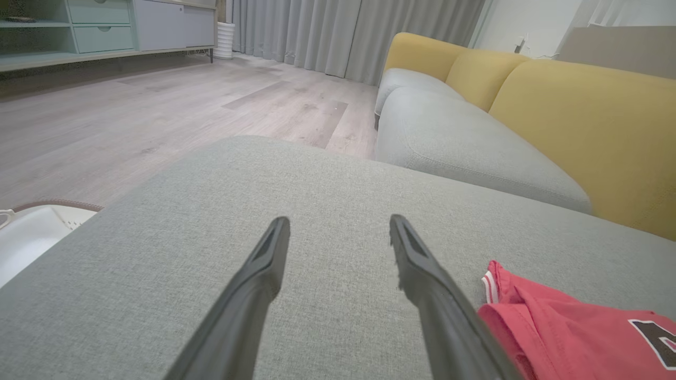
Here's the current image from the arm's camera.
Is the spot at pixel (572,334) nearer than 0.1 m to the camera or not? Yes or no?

No

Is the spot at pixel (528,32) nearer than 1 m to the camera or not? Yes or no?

No

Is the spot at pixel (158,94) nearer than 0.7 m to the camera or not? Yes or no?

No

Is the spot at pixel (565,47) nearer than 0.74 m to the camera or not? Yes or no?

No

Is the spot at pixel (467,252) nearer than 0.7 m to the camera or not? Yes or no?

Yes

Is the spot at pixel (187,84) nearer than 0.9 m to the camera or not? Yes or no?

No

